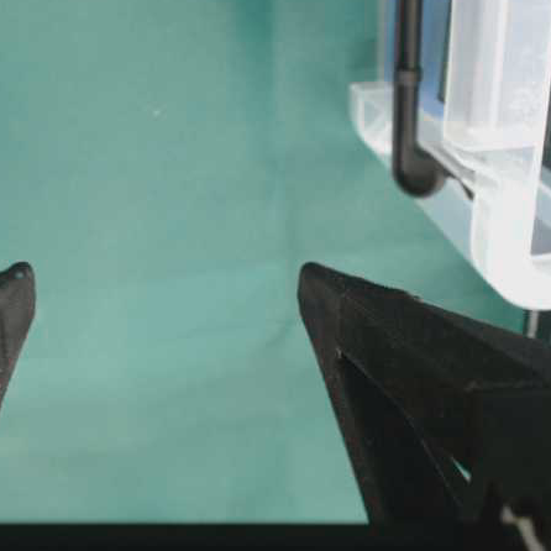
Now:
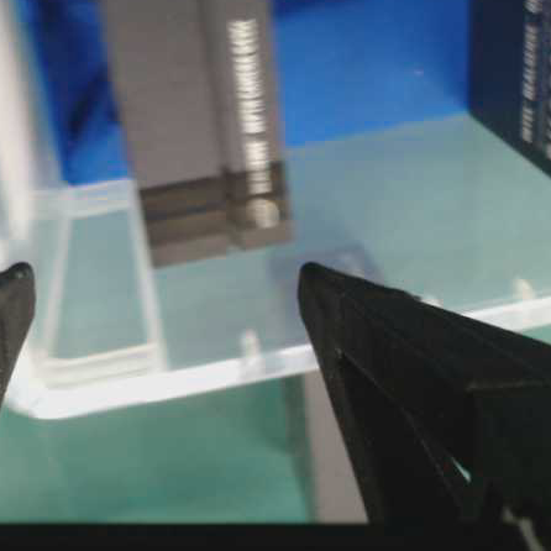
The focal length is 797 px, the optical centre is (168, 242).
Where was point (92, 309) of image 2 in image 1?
hidden
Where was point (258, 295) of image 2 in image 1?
out of view
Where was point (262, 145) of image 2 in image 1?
out of view
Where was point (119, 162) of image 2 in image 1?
hidden
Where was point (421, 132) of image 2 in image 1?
out of view
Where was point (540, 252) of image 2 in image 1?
out of view
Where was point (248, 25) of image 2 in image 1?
out of view
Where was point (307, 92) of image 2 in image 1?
out of view
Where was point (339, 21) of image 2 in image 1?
out of view
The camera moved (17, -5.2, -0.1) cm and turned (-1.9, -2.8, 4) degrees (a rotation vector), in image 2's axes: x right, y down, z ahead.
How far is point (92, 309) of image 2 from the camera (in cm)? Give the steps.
Same point in image 1: hidden, so can't triangulate
Depth ≈ 29.2 cm
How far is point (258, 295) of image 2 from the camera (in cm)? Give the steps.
Same point in image 1: out of view, so can't triangulate
Depth ≈ 28.8 cm
